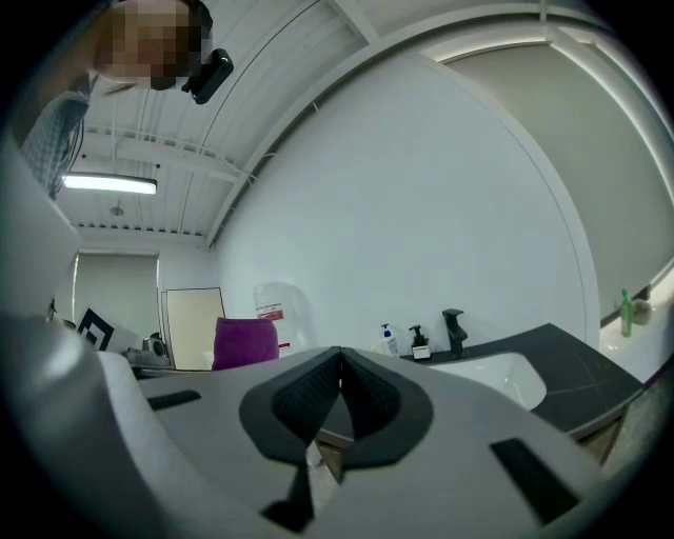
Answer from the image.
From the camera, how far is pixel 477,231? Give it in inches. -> 20.2 inches, roughly.
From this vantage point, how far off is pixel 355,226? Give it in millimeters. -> I'd say 857 millimeters.
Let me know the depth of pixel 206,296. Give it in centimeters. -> The camera is 236.5 centimeters from pixel 206,296.
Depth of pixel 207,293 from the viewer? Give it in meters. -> Approximately 2.398 meters.
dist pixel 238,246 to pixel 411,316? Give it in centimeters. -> 213.1 centimeters or so.
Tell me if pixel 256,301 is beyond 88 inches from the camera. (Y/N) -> N.
